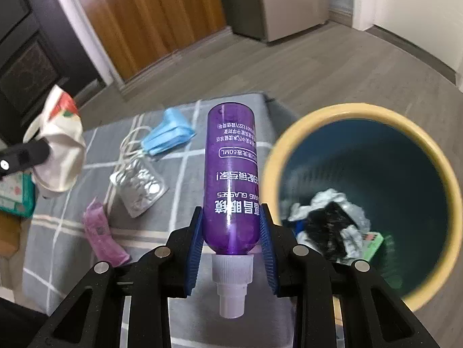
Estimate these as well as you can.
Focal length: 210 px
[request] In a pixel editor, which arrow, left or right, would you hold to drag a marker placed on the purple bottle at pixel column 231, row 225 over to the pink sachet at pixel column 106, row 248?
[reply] left
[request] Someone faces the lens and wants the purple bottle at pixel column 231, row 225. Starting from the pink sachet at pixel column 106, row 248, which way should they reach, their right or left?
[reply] left
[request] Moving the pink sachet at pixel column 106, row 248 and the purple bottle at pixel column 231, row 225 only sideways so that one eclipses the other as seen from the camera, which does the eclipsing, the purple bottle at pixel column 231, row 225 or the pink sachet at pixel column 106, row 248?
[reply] the purple bottle
